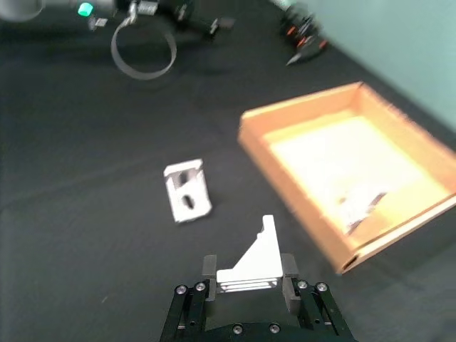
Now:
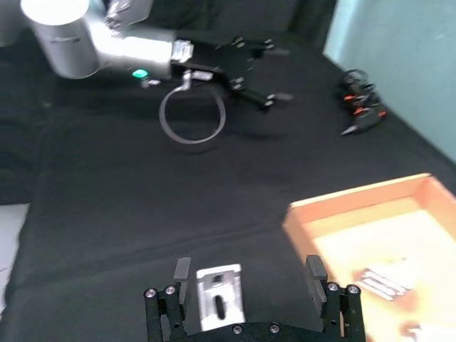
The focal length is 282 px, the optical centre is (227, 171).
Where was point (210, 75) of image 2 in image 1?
[155, 6]
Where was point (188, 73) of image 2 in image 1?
[133, 4]
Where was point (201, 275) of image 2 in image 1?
[168, 171]
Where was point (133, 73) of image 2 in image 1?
[78, 11]
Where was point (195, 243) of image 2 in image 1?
[161, 160]
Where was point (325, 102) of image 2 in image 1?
[271, 39]
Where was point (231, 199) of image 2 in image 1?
[190, 124]
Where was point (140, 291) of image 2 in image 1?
[116, 200]
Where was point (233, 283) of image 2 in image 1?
[197, 179]
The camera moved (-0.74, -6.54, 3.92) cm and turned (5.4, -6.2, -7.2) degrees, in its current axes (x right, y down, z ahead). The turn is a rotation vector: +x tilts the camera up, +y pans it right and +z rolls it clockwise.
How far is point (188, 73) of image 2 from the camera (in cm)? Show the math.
In image 1: (133, 4)
Lens distortion: small
Corrected for the turn = (133, 4) rotated by (-5.4, 6.2, 7.2) degrees = (188, 34)
Shift in y = 34 - 73 = -39 px
Pixels from centre = 34 - 171 = -137 px
Depth = (focal length * move down - pixels from centre * move ahead) / shift = (282 * (-6.54) - (-137) * 3.92) / (-39) = (-1844.28 - (-537.04)) / (-39) = -1307.24 / (-39) = 33.5 cm
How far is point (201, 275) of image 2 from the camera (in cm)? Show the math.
In image 1: (168, 171)
Lens distortion: small
Corrected for the turn = (168, 171) rotated by (-5.4, 6.2, 7.2) degrees = (198, 192)
Shift in y = 192 - 275 = -83 px
Pixels from centre = 192 - 171 = 21 px
Depth = (focal length * move down - pixels from centre * move ahead) / shift = (282 * (-6.54) - 21 * 3.92) / (-83) = (-1844.28 - 82.32) / (-83) = -1926.6 / (-83) = 23.2 cm
